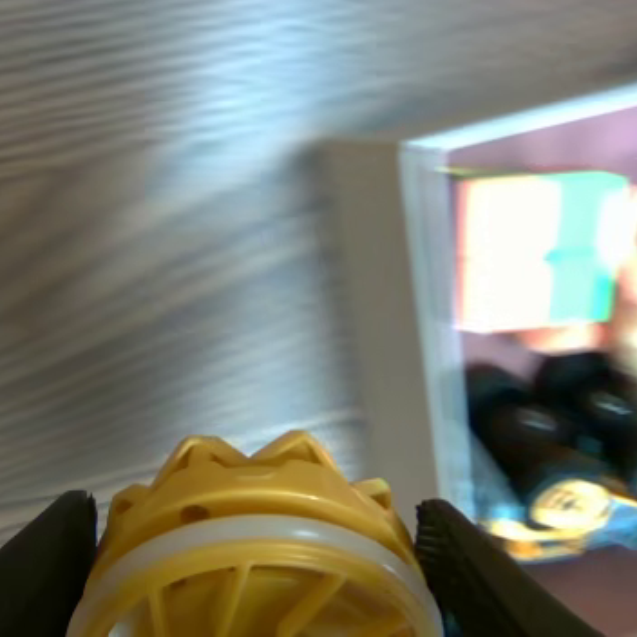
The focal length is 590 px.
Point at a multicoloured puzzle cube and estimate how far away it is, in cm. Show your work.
Pixel: (547, 223)
Edge pixels: (547, 175), (549, 327)
Apparent size = sqrt((549 - 547)^2 + (327 - 175)^2) = 152 px
Actual size ≈ 5.0 cm
Depth = focal length * actual size / apparent size = 590 * 5.0 / 152 = 19.4 cm
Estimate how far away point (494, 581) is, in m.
0.067
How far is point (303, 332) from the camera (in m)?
0.239
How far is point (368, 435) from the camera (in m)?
0.240
